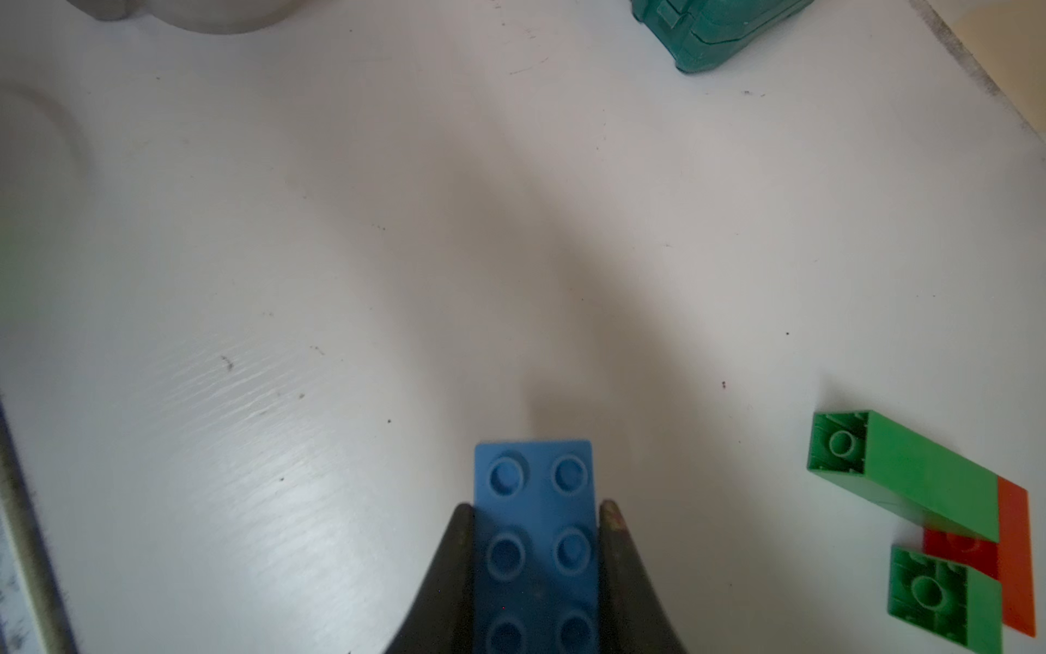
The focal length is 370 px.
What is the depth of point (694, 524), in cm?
18.1
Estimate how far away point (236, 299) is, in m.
0.16
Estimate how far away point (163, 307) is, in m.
0.15
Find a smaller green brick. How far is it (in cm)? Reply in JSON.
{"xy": [946, 598], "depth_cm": 17.6}
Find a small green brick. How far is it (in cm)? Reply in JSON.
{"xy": [869, 455], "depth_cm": 17.8}
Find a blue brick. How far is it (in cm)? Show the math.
Pixel: (535, 548)
Edges: (473, 547), (597, 547)
Span in the image = 597 - 473 = 124 px
True span: about 2.8 cm
Distance = focal length * true span / span in the image = 370 * 2.8 / 124 = 8.4 cm
